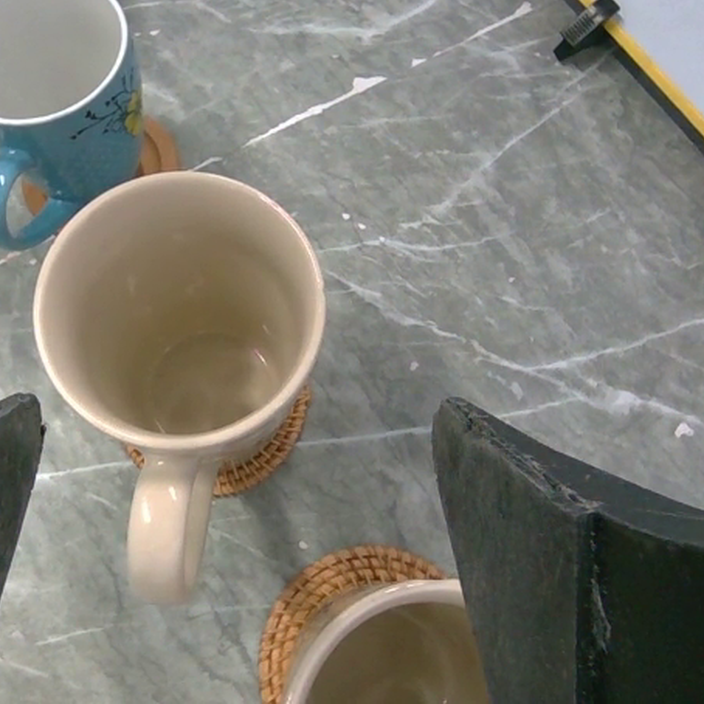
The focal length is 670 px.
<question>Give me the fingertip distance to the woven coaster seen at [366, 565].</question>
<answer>0.200 m away.</answer>
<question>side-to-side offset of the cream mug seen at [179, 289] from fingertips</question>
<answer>Approximately 0.029 m to the left.</answer>
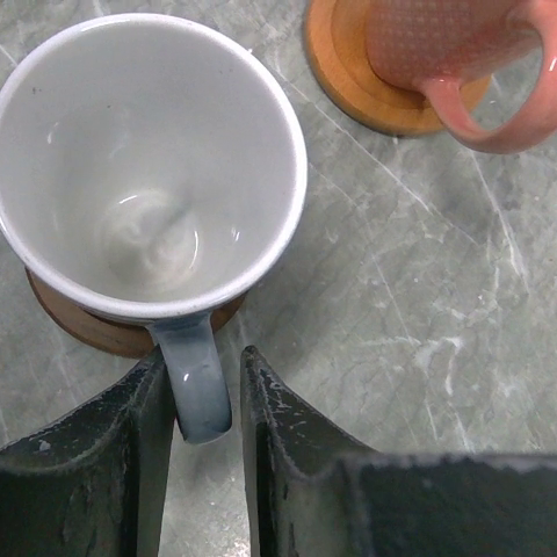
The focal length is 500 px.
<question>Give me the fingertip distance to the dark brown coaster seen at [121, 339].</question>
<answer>0.050 m away.</answer>
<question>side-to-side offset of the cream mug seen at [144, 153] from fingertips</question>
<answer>Approximately 0.020 m to the left.</answer>
